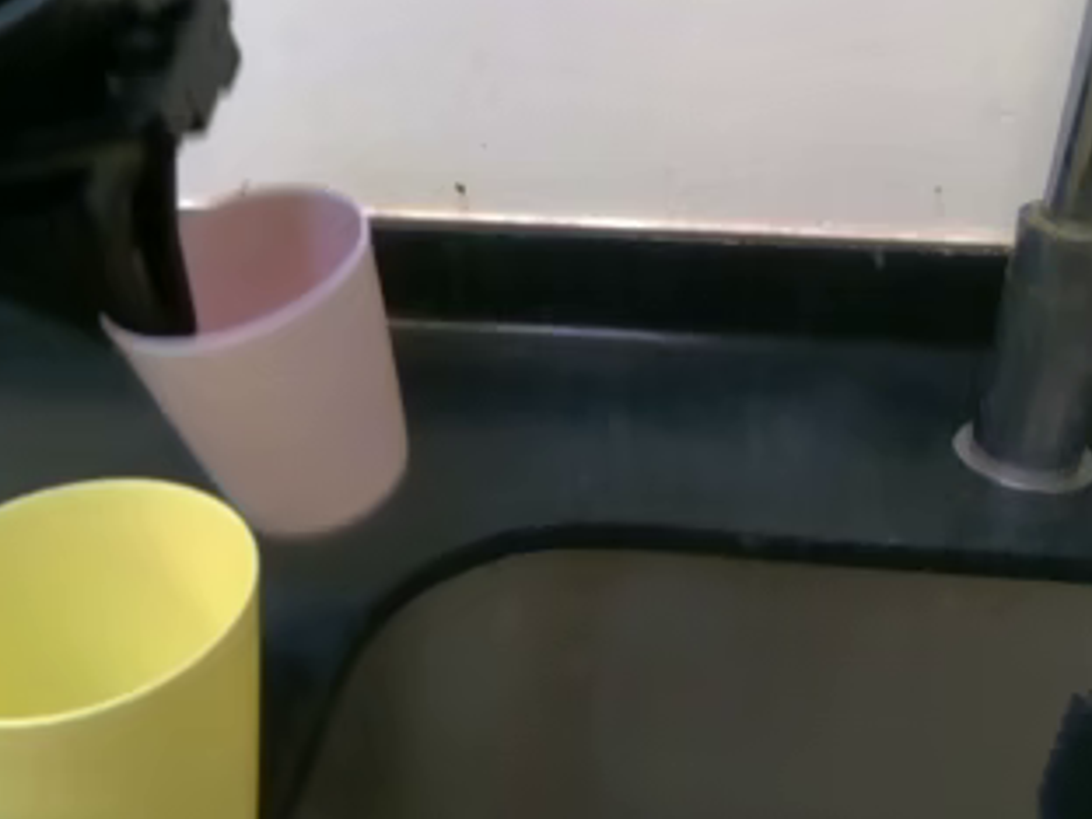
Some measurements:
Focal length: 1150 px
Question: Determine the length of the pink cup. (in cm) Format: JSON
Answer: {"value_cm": 9.5}

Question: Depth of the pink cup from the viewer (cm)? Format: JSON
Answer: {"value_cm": 29.2}

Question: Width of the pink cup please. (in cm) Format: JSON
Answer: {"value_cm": 6.5}

